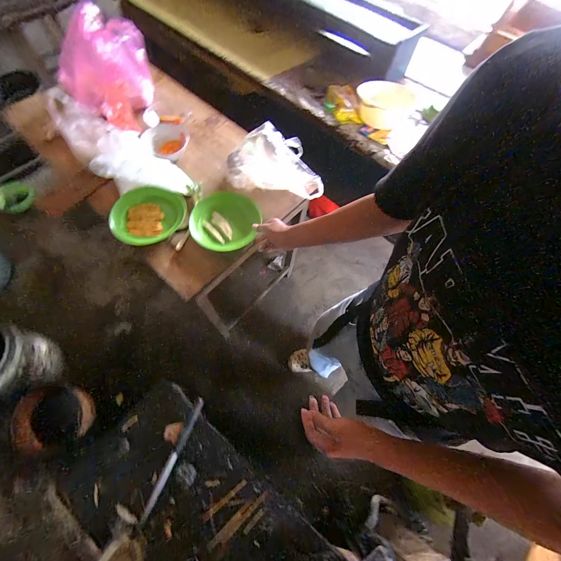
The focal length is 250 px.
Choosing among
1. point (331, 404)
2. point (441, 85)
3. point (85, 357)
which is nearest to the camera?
point (331, 404)

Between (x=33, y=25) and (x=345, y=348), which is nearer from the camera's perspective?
(x=345, y=348)

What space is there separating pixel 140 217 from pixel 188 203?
0.147 m

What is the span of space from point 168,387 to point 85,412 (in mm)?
343

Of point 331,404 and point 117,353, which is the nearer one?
point 331,404

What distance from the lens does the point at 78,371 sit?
116.5 cm

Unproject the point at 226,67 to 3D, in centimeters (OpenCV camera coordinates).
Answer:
(-27.4, -107.2, 123.9)

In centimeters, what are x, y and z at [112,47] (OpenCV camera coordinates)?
(-55.8, -77.0, 81.6)

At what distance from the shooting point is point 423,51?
1.210 m

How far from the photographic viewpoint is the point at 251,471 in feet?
2.604

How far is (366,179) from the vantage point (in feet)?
3.489

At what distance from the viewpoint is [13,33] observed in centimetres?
156.5

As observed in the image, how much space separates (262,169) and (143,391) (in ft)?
3.926

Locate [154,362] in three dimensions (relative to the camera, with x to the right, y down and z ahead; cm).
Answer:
(-65.6, 42.4, 128.1)

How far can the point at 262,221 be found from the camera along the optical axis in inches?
32.48

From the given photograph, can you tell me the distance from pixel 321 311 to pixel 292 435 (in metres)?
0.721

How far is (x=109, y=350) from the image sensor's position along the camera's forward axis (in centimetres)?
125.4

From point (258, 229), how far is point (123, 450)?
1.136 m

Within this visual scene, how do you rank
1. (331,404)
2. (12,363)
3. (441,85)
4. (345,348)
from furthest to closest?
1. (441,85)
2. (12,363)
3. (345,348)
4. (331,404)

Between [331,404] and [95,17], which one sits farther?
[95,17]

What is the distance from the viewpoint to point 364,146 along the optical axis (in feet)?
3.319

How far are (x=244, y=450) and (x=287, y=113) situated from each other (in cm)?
133.4

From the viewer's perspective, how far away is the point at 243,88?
117.6 cm
